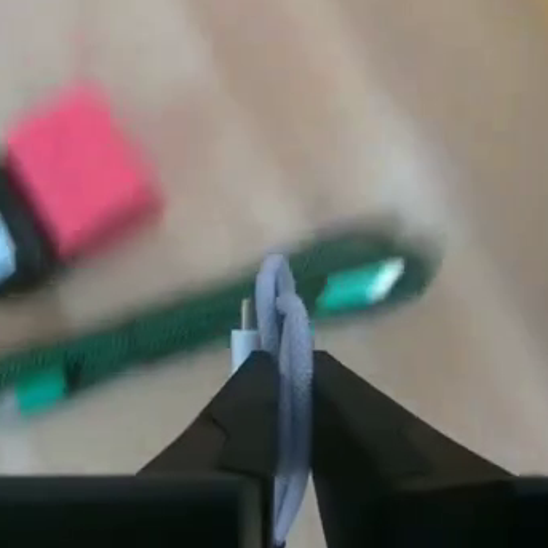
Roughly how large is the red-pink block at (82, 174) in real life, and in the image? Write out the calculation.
Actual size: about 4.2 cm
Endpoints: (45, 106), (116, 235)
Size in the image = sqrt((116 - 45)^2 + (235 - 106)^2) = 147 px
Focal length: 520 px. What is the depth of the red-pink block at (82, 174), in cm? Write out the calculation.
Distance = focal length * actual size / size in the image = 520 * 4.2 / 147 = 14.9 cm
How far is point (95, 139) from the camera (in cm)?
14.7
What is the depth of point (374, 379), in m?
0.17
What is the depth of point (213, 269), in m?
0.18
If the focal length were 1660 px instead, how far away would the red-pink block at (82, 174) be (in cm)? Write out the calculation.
Distance = focal length * actual size / size in the image = 1660 * 4.2 / 147 = 47.4 cm
